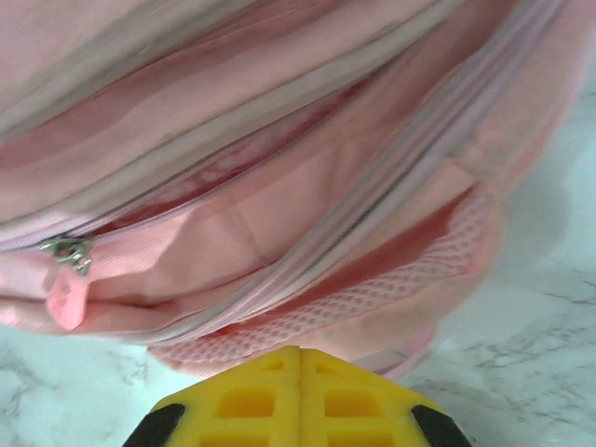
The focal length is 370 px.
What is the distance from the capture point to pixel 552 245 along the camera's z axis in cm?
15.8

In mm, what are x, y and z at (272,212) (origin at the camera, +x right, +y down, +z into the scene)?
(-9, -5, 128)

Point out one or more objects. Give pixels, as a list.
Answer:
- small shiny metal zip slider [65,250]

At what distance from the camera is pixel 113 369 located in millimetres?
206

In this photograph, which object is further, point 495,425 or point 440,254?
point 495,425

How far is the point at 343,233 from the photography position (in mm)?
122

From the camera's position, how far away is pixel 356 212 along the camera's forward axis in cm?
12.1

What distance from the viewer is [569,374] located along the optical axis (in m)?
0.154

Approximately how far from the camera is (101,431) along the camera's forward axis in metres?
0.206

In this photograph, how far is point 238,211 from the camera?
0.127m

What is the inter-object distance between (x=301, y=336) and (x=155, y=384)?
0.378 feet

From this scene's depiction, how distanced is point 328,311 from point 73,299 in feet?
0.284

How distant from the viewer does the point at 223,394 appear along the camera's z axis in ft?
0.228

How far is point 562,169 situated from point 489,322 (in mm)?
74

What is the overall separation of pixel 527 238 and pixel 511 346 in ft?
0.157

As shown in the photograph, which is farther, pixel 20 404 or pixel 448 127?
pixel 20 404

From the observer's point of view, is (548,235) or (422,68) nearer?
(422,68)

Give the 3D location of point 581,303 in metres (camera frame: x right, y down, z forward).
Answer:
(0.120, 0.032, 0.154)
